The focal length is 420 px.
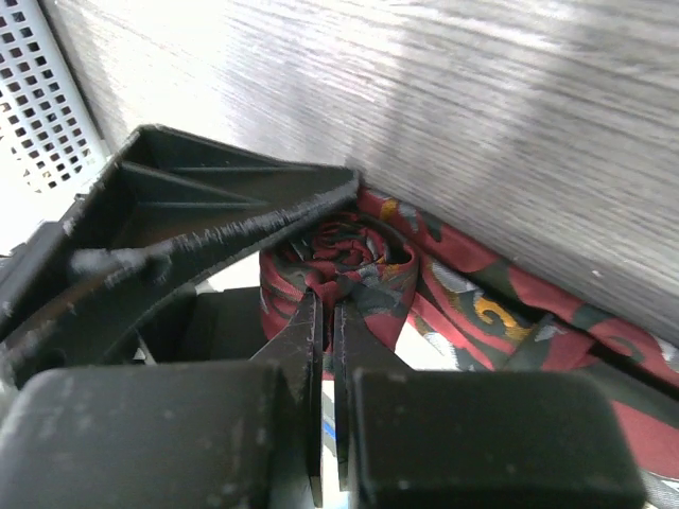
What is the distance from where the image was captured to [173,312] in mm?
180

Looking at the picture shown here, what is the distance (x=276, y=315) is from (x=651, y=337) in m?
0.122

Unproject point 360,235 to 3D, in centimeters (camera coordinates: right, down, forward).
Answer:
(0.7, -0.7, 16.2)

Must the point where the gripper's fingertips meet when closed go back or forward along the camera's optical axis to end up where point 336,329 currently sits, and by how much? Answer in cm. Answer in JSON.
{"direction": "back", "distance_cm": 4.2}

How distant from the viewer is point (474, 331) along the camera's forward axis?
14.6cm

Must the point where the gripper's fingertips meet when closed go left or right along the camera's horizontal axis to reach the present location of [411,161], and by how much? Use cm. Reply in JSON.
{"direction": "right", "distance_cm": 2.7}

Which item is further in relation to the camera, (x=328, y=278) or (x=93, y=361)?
(x=328, y=278)

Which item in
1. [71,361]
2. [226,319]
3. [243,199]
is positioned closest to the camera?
[71,361]

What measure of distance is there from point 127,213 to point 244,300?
7.6 centimetres

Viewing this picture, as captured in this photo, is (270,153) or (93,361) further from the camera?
(270,153)

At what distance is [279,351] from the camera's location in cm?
9.0

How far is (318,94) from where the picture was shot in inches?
6.14

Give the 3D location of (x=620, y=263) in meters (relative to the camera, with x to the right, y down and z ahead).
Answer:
(0.073, 0.002, 0.108)

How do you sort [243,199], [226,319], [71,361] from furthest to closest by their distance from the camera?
[226,319], [243,199], [71,361]

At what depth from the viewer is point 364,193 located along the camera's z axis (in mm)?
162

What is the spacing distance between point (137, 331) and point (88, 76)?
28.4 centimetres

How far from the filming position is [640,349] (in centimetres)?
11.1

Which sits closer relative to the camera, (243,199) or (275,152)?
(243,199)

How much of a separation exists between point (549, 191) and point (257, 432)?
10.5cm

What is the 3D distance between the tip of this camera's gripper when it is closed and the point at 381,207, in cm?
4.1

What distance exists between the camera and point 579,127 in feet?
0.322

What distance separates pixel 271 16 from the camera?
15.2 cm

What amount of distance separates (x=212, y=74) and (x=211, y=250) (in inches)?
4.57

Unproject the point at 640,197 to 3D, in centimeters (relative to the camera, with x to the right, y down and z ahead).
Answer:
(7.0, -1.3, 9.7)

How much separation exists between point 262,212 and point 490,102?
7.6cm

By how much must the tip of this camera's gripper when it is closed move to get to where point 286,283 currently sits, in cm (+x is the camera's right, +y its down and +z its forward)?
(-1.7, -0.7, 0.0)

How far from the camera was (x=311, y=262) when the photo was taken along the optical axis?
6.03 inches
